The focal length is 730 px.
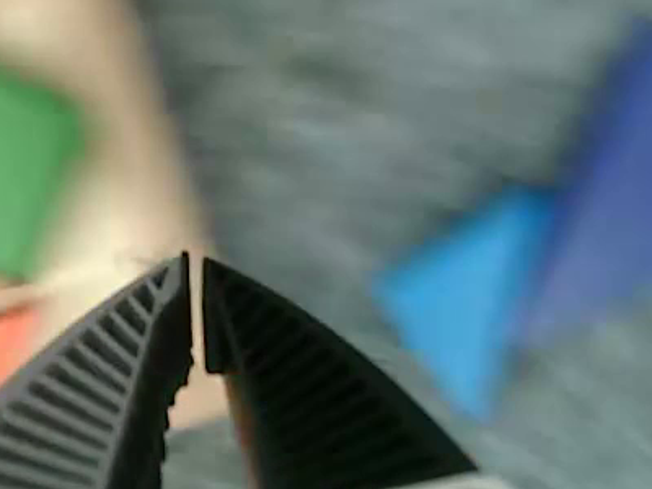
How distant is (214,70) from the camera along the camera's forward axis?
5.42 inches

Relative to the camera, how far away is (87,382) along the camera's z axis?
93 mm

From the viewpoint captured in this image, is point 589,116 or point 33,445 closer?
point 33,445

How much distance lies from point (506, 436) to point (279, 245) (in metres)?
0.062

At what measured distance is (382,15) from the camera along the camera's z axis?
5.35 inches

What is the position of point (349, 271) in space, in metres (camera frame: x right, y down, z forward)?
(0.005, 0.005, 0.149)

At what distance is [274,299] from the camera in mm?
115

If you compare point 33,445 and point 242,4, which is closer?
point 33,445

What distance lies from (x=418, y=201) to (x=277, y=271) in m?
0.031

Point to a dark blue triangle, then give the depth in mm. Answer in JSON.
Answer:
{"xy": [634, 194], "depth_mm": 137}

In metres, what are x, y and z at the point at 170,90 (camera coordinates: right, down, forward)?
(-0.030, -0.030, 0.138)

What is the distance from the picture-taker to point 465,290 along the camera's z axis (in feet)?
0.463

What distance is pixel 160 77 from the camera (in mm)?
137

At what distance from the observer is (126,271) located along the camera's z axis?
14.6cm

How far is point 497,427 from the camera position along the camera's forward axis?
15.9cm

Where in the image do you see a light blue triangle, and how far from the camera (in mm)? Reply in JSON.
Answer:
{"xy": [470, 299], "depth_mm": 141}

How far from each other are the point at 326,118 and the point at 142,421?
7.0 centimetres
